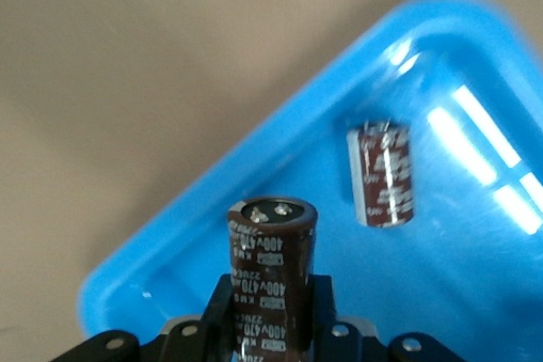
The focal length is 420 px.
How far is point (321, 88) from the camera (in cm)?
17.8
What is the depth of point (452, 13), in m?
0.167
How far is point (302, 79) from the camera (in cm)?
21.1
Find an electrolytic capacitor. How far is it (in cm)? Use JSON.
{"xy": [377, 144], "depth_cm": 18.3}
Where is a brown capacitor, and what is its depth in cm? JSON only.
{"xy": [270, 227], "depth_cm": 12.6}
